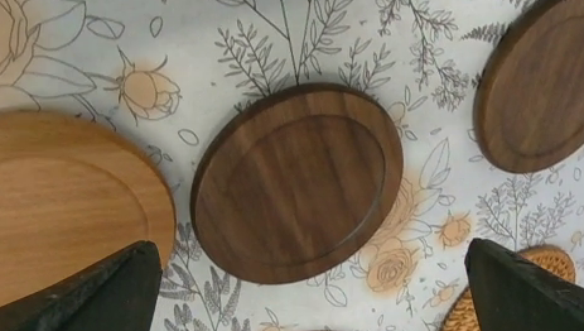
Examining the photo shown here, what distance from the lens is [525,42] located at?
22.1 cm

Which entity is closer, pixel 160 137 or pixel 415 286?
pixel 160 137

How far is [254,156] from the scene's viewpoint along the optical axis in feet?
0.646

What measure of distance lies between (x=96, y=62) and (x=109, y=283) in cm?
7.8

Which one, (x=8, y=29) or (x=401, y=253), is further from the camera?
(x=401, y=253)

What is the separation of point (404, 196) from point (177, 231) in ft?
0.340

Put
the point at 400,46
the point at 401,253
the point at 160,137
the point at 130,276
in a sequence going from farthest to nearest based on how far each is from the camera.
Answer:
the point at 401,253 > the point at 400,46 > the point at 160,137 > the point at 130,276

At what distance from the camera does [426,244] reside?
0.272 m

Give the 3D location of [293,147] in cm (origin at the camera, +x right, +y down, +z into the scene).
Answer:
(0.1, -0.7, 20.2)

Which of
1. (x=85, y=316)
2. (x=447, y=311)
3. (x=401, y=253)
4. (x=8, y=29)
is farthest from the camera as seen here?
(x=447, y=311)

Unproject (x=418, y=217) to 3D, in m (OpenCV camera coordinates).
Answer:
(0.061, 0.025, 0.259)

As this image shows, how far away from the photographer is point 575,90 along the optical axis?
25.1 cm

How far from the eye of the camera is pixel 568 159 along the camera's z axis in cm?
28.6

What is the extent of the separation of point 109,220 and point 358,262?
12.1 centimetres

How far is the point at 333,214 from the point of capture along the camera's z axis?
22.7 centimetres

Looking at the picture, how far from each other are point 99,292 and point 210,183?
0.087m

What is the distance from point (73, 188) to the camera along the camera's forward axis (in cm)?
17.5

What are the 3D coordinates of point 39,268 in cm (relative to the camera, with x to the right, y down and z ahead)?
(-8.4, 3.5, 18.5)

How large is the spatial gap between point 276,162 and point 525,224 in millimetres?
170

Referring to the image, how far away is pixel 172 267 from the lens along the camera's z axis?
8.44 inches

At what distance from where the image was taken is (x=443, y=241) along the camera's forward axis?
0.906 feet

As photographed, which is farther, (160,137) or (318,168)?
(318,168)
